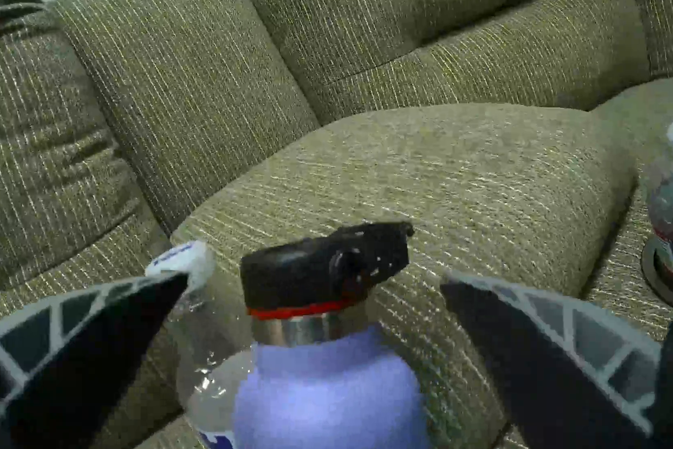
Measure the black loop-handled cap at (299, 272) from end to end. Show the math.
Real span ~ 6.6 cm
Opposite edges: (241, 282), (408, 255)
Span in the image = sqrt((408 - 241)**2 + (282 - 255)**2) = 169 px
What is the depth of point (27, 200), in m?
0.328
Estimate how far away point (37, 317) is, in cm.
7.0
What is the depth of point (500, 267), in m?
0.203
